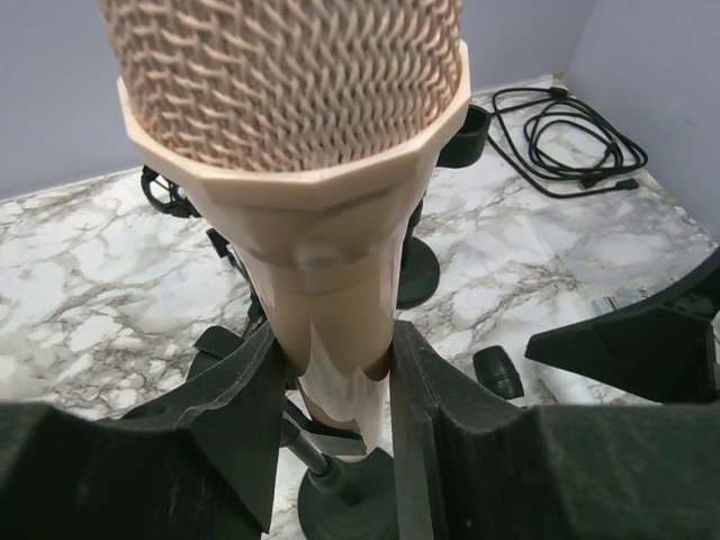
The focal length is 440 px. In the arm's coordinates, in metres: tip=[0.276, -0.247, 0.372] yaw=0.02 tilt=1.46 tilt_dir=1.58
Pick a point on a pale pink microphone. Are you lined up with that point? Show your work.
Pale pink microphone: at (295, 135)
Going straight down, the gripper lands at: (332, 487)
Error right in the image ≈ -0.009 m
Error up in the image ≈ -0.018 m (as if seen from straight overhead; perspective puts the point's pixel above the landing spot)
Image right, in the arm's axes = (cos(yaw), sin(yaw)) = (cos(0.02), sin(0.02)) = (1.000, 0.020)
Image up, in the arm's axes = (-sin(yaw), cos(yaw)) = (-0.020, 1.000)
Move = error right * image right + error up * image up = -0.009 * (1.000, 0.020) + (-0.018) * (-0.020, 1.000) = (-0.009, -0.018) m
Target = tip + move = (0.276, -0.247) + (-0.009, -0.018) = (0.267, -0.265) m
Length of the move = sqrt((-0.009)^2 + (-0.018)^2) = 0.02012 m
Lined up (within 0.02 m)? 0.02012 >= 0.02, so no
